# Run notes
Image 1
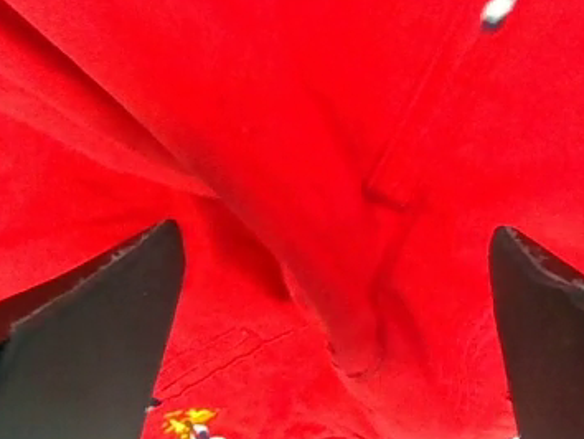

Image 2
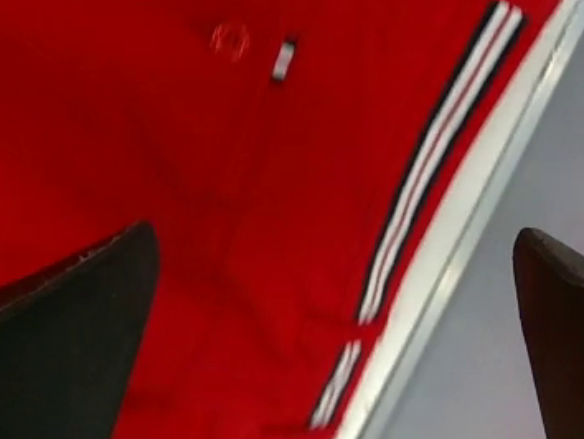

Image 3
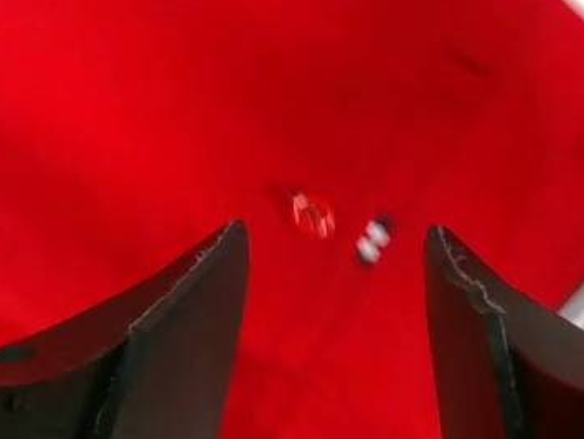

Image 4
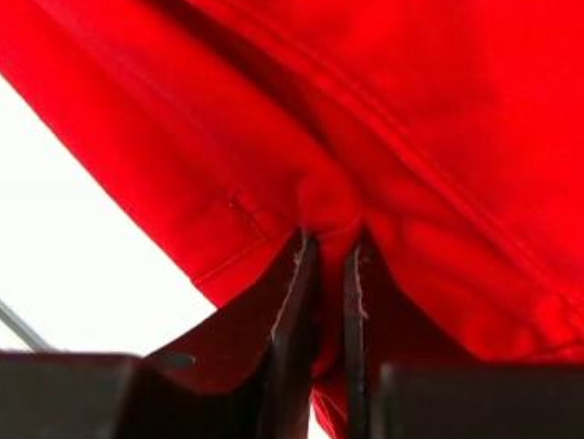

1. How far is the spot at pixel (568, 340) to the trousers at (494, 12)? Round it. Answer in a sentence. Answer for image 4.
The distance of the spot at pixel (568, 340) from the trousers at (494, 12) is about 8 centimetres.
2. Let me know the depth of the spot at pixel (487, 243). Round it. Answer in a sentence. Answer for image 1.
From the lens, the spot at pixel (487, 243) is about 19 centimetres away.
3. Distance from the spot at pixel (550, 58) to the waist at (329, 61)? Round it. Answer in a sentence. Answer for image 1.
The distance of the waist at (329, 61) from the spot at pixel (550, 58) is about 6 centimetres.
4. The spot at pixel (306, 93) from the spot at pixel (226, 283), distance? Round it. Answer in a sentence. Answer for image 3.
Going straight from the spot at pixel (306, 93) to the spot at pixel (226, 283) covers 9 centimetres.
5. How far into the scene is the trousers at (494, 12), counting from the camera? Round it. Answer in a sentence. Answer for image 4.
The trousers at (494, 12) have a depth from the camera of 11 centimetres.
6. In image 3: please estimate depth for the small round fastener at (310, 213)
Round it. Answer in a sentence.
The camera sees the small round fastener at (310, 213) at a depth of 22 centimetres.
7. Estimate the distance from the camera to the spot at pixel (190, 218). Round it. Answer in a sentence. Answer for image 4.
The estimated depth of the spot at pixel (190, 218) from the camera is 14 centimetres.
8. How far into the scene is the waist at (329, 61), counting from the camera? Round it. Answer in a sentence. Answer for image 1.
The waist at (329, 61) has a depth from the camera of 17 centimetres.
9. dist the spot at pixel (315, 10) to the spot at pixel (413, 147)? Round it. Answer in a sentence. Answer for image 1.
The Euclidean distance from the spot at pixel (315, 10) to the spot at pixel (413, 147) measures 5 centimetres.
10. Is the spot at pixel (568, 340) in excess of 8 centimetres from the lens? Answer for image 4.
yes
